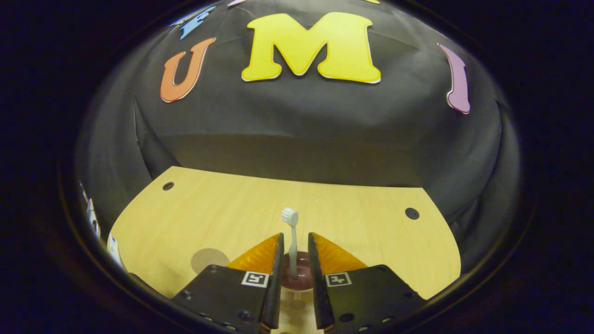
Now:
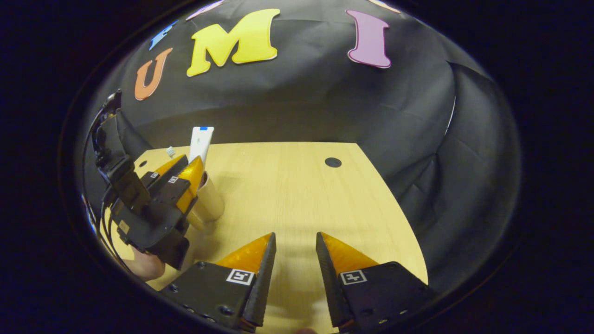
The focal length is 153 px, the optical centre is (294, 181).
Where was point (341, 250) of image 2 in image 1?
on the gripper
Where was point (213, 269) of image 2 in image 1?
on the gripper
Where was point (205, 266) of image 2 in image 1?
on the gripper
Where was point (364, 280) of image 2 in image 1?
on the gripper
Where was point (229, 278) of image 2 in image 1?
on the gripper
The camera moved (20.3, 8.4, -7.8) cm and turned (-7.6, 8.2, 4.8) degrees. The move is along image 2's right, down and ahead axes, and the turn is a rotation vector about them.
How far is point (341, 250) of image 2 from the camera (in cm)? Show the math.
Match in image 1: it moves with the camera, so can't triangulate
Estimated depth ≈ 10.6 cm
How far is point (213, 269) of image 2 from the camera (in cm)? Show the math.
Match in image 1: it moves with the camera, so can't triangulate
Estimated depth ≈ 6.7 cm
